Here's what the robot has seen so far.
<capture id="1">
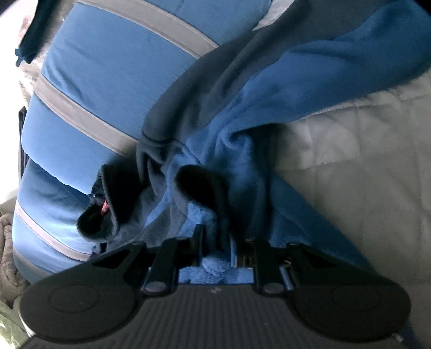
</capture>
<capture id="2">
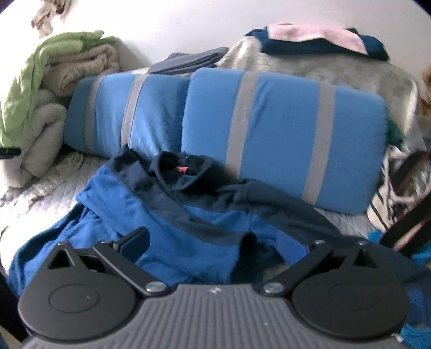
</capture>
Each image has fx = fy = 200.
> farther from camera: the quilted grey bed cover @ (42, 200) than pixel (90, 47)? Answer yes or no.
No
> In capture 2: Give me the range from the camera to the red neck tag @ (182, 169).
About 55.5 cm
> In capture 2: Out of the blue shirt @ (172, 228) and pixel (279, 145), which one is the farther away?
Pixel (279, 145)
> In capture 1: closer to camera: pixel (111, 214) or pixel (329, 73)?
Pixel (329, 73)
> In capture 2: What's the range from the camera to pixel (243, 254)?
About 33.6 cm
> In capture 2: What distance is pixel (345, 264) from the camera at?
About 6.3 cm
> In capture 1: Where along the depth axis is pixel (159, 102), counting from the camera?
About 25.8 cm
